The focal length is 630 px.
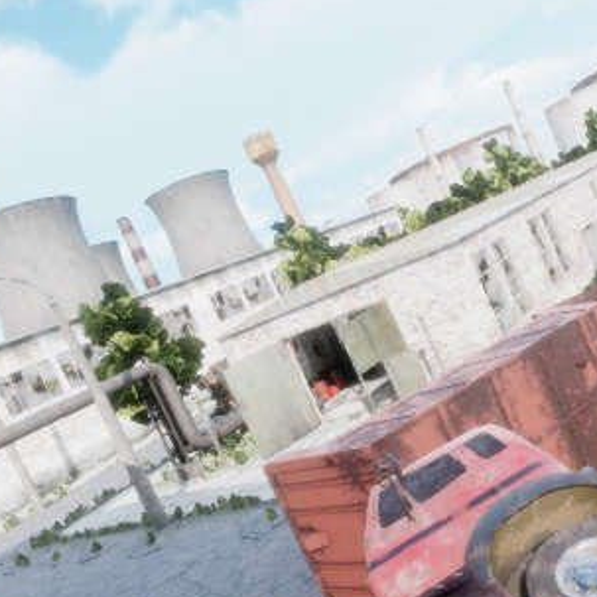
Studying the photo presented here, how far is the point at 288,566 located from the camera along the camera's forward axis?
15039 mm

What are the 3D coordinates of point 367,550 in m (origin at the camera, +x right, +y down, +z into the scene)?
(0.75, 2.57, 6.48)

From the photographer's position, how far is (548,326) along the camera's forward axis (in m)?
11.5

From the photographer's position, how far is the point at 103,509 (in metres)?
31.5

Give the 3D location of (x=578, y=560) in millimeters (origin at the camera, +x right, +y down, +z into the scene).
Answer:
(2372, 2219, 5043)

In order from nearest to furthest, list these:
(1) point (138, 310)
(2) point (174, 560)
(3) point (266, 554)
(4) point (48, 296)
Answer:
(3) point (266, 554) → (2) point (174, 560) → (4) point (48, 296) → (1) point (138, 310)

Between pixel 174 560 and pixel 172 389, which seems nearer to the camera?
pixel 174 560

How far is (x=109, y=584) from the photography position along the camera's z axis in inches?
801

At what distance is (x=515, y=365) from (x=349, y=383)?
72.4ft

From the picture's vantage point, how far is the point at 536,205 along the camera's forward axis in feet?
89.3

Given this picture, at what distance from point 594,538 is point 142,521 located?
22.4 meters

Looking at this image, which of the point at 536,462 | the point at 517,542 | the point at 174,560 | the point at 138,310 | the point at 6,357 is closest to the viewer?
the point at 517,542

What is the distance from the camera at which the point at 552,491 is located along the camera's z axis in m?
5.90

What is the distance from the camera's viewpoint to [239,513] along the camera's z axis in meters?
20.8

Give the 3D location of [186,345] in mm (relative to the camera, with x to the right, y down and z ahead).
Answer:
(-4892, 2180, 30978)

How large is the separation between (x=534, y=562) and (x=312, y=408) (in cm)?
2156

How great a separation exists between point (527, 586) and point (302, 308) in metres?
20.6

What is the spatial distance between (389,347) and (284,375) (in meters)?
5.60

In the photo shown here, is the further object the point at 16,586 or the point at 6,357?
the point at 6,357

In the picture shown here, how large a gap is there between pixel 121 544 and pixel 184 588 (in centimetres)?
778

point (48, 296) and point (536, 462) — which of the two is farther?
point (48, 296)

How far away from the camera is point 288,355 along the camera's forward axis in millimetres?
26692

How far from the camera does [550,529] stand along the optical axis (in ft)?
19.7
